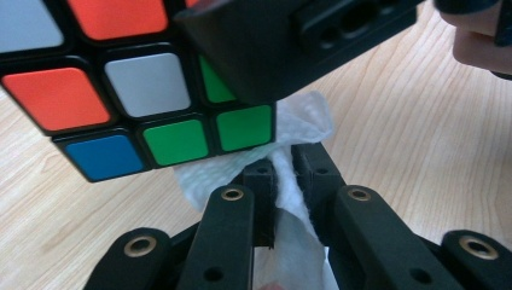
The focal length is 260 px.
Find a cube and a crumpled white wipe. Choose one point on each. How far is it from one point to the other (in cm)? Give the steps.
Cube: pixel (139, 91), depth ≈ 4.8 cm
Crumpled white wipe: pixel (302, 121), depth ≈ 11.5 cm
Difference in the image plane ≈ 4.2 cm
Depth difference = 11.5 − 4.8 = 6.7 cm
Distance = √(difference in the image plane² + depth difference²) = √(4.2² + 6.7²) = 7.9 cm
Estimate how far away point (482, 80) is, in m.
0.224
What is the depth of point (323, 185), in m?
0.091
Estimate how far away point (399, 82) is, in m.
0.228
